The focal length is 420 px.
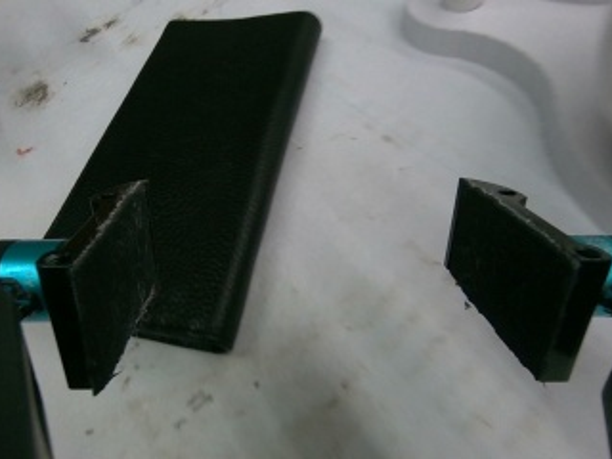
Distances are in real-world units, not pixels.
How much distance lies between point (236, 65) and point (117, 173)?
3.25 inches

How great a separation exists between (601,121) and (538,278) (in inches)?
4.75

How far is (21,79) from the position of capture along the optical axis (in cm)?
27.2

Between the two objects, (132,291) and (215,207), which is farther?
(215,207)

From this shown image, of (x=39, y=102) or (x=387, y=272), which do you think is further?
(x=39, y=102)

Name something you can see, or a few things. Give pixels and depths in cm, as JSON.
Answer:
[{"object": "case", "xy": [199, 163], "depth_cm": 17.8}]

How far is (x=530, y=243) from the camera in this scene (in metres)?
0.08

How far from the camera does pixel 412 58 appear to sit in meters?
0.22

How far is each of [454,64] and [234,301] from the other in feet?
0.54

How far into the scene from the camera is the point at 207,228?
0.16 meters

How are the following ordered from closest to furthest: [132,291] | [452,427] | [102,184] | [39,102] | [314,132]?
[132,291] < [452,427] < [102,184] < [314,132] < [39,102]

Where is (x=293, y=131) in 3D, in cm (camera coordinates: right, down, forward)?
(-0.7, -4.9, 20.7)

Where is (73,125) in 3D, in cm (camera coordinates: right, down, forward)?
(-13.9, -6.2, 23.5)

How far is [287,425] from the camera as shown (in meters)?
0.14

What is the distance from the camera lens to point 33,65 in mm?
279

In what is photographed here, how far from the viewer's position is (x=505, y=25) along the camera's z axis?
0.21m

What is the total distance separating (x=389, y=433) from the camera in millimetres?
130

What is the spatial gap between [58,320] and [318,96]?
0.588 feet
